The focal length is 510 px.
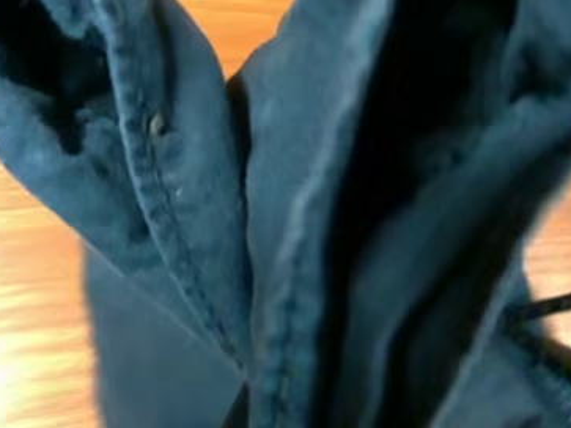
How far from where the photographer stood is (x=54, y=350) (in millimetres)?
262

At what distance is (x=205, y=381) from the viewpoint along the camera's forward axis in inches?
10.68

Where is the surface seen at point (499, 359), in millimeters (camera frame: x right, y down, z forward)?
(132, 90, 309)

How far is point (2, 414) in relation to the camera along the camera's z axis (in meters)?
0.248

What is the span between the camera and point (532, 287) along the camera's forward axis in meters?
0.341

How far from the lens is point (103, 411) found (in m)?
0.258

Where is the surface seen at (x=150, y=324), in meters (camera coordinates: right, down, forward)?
(-0.072, 0.059, 0.277)

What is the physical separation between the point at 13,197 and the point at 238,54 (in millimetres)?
163

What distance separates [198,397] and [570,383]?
20.3cm

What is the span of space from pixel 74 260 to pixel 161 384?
8.0 cm

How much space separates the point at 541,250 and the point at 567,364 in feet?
0.316

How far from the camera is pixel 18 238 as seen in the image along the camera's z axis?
0.901 feet

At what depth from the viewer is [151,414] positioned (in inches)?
10.37

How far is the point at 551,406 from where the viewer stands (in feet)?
1.000

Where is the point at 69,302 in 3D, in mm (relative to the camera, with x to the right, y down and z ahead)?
(-112, 46, 270)

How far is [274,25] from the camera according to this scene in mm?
358
